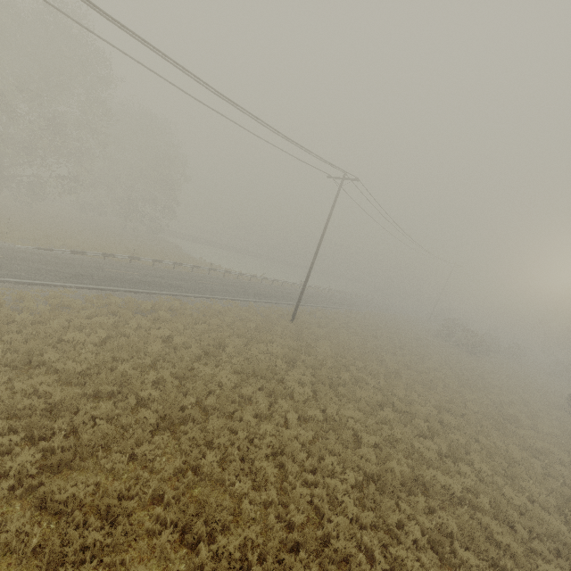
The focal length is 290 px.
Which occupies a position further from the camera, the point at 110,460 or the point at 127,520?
the point at 110,460

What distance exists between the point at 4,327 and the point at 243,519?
33.1ft

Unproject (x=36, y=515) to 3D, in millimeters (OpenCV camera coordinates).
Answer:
(-4688, 4319, 5367)

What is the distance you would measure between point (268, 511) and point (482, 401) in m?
18.1

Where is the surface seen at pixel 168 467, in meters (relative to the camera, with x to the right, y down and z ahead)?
(-2.70, 4.19, 6.58)

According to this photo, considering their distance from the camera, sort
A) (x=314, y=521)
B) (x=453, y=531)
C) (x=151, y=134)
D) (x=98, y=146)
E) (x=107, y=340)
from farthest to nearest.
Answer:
(x=151, y=134)
(x=98, y=146)
(x=107, y=340)
(x=453, y=531)
(x=314, y=521)

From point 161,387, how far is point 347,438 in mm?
6645

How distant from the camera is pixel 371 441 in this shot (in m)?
10.3

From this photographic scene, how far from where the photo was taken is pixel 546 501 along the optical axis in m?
10.6

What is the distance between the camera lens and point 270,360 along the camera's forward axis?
15.1 m

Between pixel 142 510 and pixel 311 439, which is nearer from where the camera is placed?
pixel 142 510

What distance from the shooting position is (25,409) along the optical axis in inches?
281

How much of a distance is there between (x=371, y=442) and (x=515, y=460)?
314 inches

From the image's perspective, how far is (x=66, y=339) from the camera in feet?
33.9

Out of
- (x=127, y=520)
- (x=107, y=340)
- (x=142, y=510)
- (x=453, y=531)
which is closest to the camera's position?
(x=127, y=520)

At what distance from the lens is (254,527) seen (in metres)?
5.83

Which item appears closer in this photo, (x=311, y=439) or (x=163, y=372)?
(x=311, y=439)

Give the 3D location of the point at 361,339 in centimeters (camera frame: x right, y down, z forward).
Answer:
(670, 474, 2508)

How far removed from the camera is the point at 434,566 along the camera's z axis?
676 cm
